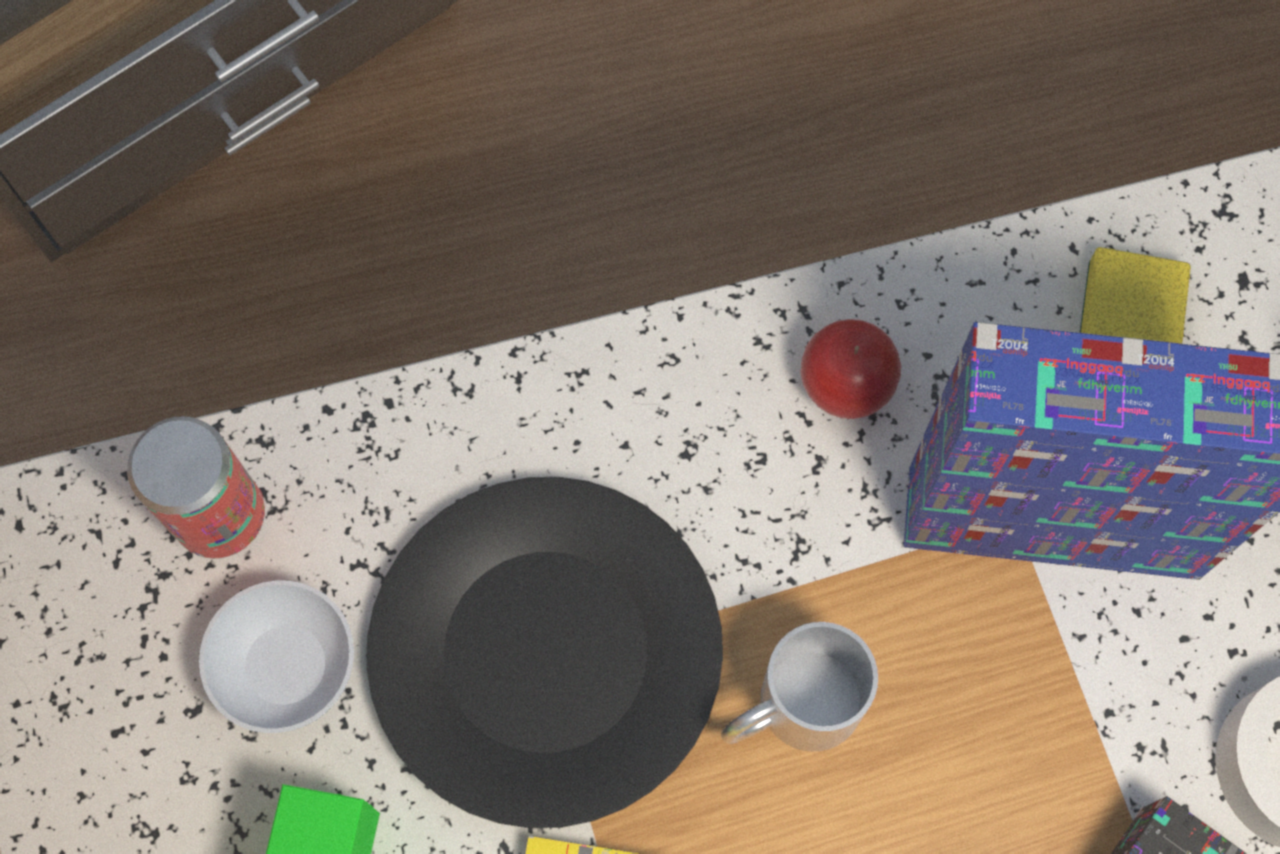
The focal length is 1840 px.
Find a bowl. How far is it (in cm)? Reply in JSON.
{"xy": [276, 656], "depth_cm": 126.0}
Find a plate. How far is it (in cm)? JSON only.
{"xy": [544, 652], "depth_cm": 126.0}
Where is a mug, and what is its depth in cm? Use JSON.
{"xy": [812, 689], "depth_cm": 125.0}
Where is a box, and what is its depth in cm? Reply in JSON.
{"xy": [1098, 452], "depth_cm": 104.7}
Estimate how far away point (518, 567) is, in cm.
127.9
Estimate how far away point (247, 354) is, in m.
2.200
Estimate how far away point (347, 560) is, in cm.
128.6
